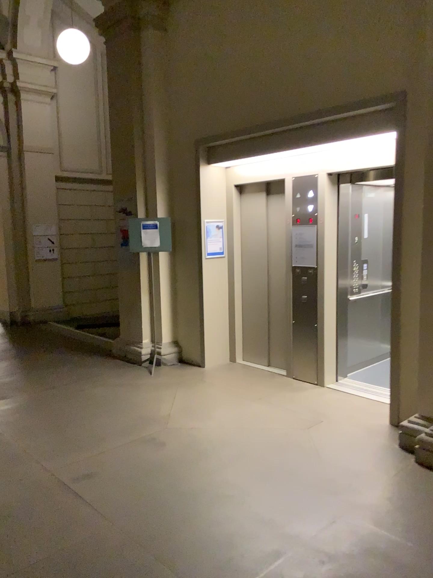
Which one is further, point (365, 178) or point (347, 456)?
point (365, 178)

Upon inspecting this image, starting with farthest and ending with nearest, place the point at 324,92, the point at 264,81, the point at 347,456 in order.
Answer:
the point at 264,81 > the point at 324,92 > the point at 347,456

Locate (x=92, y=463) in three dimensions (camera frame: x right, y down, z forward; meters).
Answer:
(-0.88, 1.28, 3.41)

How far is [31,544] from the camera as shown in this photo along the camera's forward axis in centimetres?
255

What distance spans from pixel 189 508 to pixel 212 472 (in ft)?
1.46

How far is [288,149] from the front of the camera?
4633 millimetres

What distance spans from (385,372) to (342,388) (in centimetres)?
48

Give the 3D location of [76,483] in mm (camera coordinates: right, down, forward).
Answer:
(-912, 1315, 3141)

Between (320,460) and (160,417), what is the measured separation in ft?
4.86

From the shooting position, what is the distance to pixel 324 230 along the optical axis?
194 inches

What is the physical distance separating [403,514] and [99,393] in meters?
3.09

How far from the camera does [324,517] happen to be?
2.73m

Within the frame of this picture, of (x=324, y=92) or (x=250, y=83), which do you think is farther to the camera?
(x=250, y=83)

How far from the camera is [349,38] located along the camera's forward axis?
13.1 feet

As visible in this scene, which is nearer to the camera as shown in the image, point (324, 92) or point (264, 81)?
point (324, 92)

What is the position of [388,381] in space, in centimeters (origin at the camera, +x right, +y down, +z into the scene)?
(146, 84, 405)

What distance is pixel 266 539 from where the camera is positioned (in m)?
2.55

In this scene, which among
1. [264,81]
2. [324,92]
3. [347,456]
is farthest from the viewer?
[264,81]

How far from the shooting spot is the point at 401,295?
151 inches

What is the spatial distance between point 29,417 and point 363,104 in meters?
3.94

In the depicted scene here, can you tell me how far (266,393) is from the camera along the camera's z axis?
487cm

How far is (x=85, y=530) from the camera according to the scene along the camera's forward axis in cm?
265

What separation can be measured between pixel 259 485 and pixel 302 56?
3.62 metres
